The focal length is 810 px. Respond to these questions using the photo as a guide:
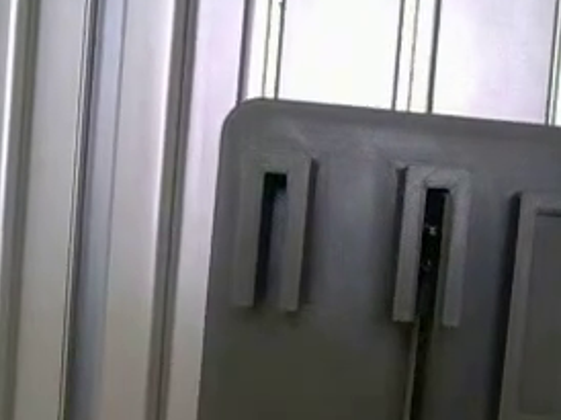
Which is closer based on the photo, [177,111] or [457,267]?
[457,267]

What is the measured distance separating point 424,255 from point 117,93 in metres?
0.090

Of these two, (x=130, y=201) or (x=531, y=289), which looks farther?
(x=130, y=201)

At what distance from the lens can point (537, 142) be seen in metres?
0.197

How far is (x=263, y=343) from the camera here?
0.659ft

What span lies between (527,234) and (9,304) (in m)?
0.132

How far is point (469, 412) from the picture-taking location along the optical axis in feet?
0.642

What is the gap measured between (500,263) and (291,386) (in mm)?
60

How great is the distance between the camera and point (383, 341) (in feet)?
0.649

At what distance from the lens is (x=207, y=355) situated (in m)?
0.202

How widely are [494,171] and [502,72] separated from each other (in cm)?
2.7

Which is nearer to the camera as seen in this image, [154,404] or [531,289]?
[531,289]

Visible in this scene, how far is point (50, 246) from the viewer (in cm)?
21.2

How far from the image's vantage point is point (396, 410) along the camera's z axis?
0.647ft

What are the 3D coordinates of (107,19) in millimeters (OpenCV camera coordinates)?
(-44, -49, 216)

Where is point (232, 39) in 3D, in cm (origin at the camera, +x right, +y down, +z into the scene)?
(-1.2, -4.3, 21.1)

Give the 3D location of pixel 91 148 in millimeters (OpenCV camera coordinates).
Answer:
(-48, -15, 214)

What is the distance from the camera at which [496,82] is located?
0.673 ft

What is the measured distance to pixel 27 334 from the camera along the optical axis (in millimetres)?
212

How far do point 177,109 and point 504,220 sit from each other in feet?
0.287

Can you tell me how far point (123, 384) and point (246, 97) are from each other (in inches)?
3.16
